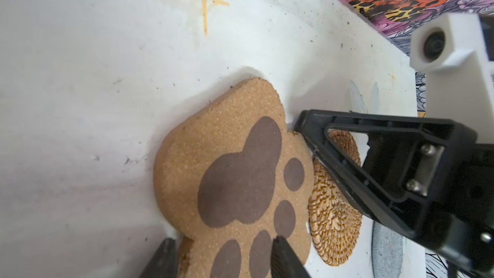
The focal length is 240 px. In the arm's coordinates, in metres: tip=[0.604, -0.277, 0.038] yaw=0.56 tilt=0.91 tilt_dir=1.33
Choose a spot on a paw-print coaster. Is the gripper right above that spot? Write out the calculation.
Paw-print coaster: at (236, 188)
Where the gripper would land: (204, 246)
Gap right in the picture ≈ 0.019 m
Gap up in the picture ≈ 0.020 m
Picture right, in the arm's axes = (cos(yaw), sin(yaw)) = (cos(0.56), sin(0.56)) = (0.847, 0.531)
Picture up, in the arm's axes = (-sin(yaw), cos(yaw)) = (-0.531, 0.847)
Move = gap right × picture right + gap up × picture up = 0.019 × (0.847, 0.531) + 0.020 × (-0.531, 0.847) = (0.005, 0.027) m
Target = tip + move = (0.604, -0.277) + (0.005, 0.027) = (0.609, -0.250) m
Distance to move = √(0.005² + 0.027²) = 0.027 m
Lined up (within 0.02 m)? 0.027 ≥ 0.02, so no
